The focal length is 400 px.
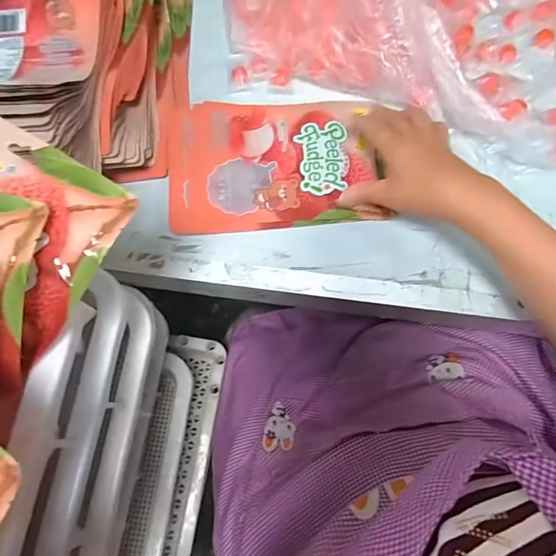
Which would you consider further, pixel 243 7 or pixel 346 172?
pixel 243 7

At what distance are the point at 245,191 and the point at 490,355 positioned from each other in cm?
32.4

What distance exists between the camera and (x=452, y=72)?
1.345 ft

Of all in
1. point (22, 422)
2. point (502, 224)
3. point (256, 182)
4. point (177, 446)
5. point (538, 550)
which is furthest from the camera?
point (177, 446)

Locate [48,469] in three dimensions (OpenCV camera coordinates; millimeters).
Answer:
(-165, 138, 287)

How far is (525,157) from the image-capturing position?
1.460 ft

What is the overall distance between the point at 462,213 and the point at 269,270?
19.1 centimetres

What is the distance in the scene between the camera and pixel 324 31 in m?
0.454

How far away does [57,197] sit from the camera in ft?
0.801

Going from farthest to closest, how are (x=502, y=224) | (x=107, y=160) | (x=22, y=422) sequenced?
(x=107, y=160)
(x=502, y=224)
(x=22, y=422)

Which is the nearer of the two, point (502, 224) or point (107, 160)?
point (502, 224)

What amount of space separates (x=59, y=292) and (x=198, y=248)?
7.72 inches

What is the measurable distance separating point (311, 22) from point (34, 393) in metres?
0.464

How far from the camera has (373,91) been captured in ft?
1.528

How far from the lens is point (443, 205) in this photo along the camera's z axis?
0.357 metres

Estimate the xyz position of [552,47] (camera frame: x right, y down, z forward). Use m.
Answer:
(0.340, -0.285, 0.494)

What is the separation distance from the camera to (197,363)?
0.619 m

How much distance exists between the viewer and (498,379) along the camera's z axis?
1.349 ft

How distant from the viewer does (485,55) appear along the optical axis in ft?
1.594

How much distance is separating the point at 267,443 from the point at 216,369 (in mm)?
189

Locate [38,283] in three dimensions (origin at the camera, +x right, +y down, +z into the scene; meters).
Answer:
(-0.148, 0.004, 0.246)

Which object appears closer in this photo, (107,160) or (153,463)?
(107,160)

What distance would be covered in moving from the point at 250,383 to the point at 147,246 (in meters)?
0.228
